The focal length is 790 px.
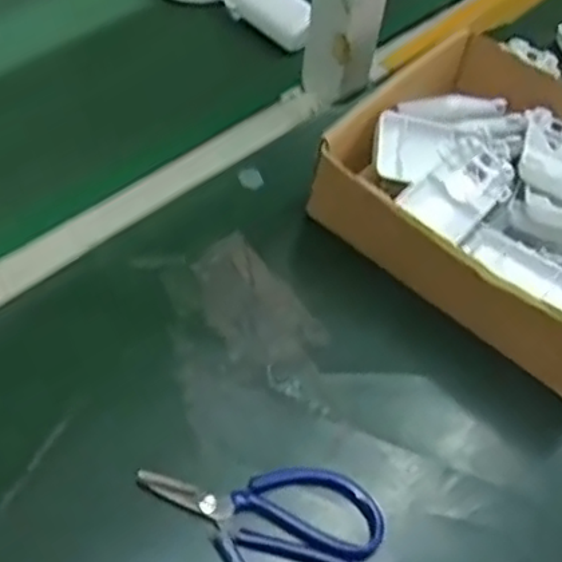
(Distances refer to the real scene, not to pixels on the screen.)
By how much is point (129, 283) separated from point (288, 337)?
10.4 centimetres

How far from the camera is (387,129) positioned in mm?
521

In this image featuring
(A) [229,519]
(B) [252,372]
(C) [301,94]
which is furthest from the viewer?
(C) [301,94]

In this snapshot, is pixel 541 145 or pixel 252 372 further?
pixel 541 145

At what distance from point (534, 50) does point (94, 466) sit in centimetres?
47.1

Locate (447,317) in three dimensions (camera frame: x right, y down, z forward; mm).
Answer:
(105, 23, 509)

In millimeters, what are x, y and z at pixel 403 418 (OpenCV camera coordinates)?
(70, 79, 463)

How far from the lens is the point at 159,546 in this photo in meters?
0.411

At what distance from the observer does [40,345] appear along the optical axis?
1.491 ft

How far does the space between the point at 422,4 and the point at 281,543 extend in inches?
35.96

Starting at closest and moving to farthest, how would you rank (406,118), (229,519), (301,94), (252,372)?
1. (229,519)
2. (252,372)
3. (406,118)
4. (301,94)

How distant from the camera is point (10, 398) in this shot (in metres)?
0.438

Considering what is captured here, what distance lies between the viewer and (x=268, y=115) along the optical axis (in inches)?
24.26

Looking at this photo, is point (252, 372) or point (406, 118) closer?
point (252, 372)

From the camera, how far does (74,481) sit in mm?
423

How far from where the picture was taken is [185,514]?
0.417 meters

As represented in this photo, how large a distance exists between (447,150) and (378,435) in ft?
0.619

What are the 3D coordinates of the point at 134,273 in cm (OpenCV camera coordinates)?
(-9.2, -0.5, 49.1)

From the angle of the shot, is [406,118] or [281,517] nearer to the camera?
[281,517]

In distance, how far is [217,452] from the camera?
0.439m

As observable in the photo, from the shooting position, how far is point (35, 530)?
0.407m

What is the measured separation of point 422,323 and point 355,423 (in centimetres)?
9.6

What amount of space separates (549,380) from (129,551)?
260 mm
